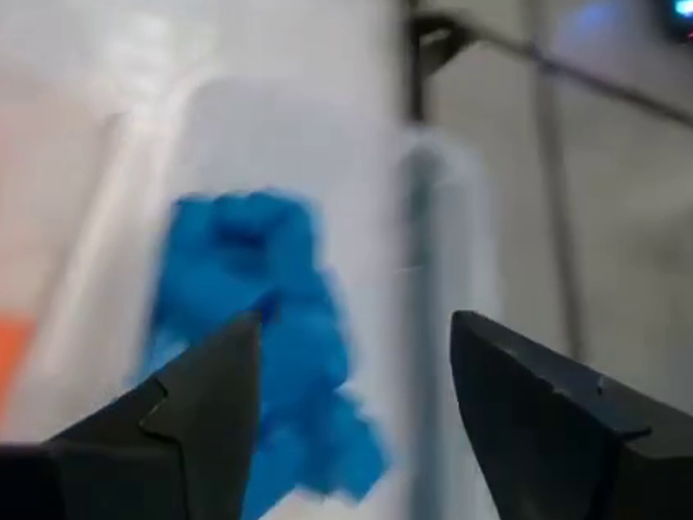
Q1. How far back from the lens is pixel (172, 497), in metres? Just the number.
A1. 0.060

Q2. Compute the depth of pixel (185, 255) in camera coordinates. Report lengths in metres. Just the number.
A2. 0.305

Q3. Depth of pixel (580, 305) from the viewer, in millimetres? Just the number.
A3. 1866

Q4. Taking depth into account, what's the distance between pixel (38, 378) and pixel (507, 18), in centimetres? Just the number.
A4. 221.6

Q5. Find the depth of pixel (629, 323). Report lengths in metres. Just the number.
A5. 1.965

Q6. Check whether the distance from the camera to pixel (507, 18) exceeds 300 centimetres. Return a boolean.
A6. false

